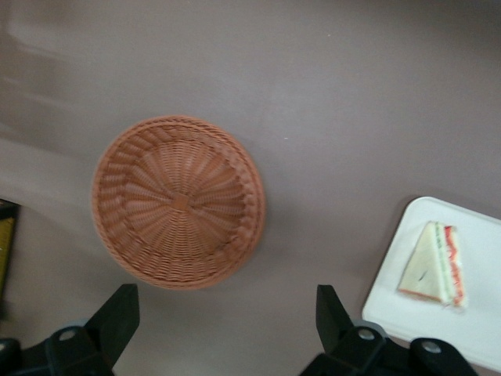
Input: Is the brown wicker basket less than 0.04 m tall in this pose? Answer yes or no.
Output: no
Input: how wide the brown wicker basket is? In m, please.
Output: about 0.288 m
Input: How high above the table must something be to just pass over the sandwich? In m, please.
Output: about 0.098 m
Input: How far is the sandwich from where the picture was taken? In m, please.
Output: about 0.488 m
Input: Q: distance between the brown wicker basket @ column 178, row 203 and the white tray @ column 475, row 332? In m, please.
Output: about 0.597 m
